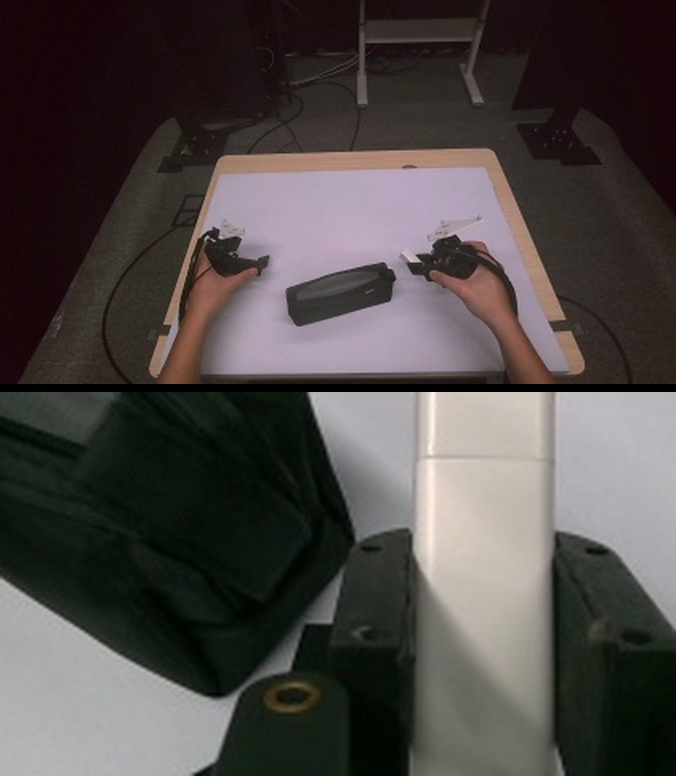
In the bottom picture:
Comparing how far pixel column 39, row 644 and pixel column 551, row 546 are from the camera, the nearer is pixel column 551, row 546.
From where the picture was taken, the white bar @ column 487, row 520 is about 93mm away.
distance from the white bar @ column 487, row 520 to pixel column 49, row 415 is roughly 173mm
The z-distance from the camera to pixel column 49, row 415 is 220mm.
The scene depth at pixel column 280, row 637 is 173mm.
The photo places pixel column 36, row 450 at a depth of 120mm.
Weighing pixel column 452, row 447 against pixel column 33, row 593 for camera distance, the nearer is pixel column 452, row 447.
